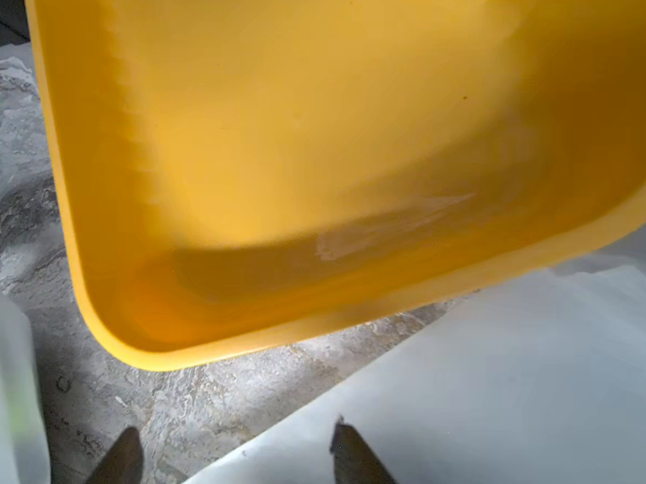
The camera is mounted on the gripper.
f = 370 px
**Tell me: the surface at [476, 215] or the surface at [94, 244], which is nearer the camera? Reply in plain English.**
The surface at [94, 244], I think.

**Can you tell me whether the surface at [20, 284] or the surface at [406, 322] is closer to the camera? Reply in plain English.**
The surface at [406, 322] is the nearer one.

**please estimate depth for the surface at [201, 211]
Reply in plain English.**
I'd estimate 22.9 cm.

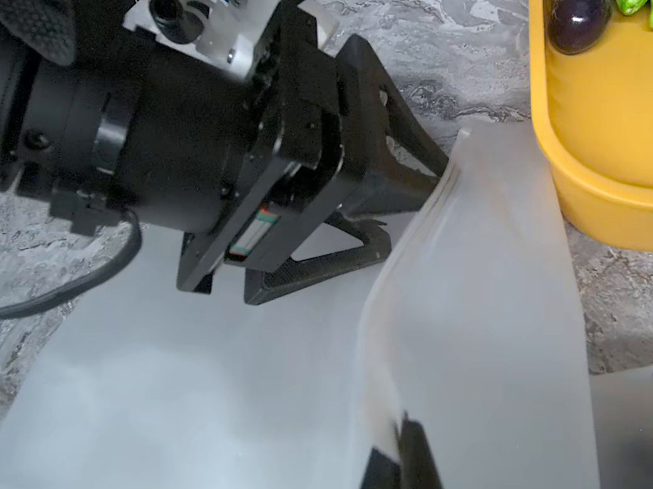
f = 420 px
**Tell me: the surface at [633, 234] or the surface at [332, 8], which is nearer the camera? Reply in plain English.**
The surface at [633, 234], I think.

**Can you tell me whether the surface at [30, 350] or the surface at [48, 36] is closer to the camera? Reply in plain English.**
The surface at [48, 36] is the nearer one.

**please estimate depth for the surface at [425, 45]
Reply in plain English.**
I'd estimate 34.7 cm.

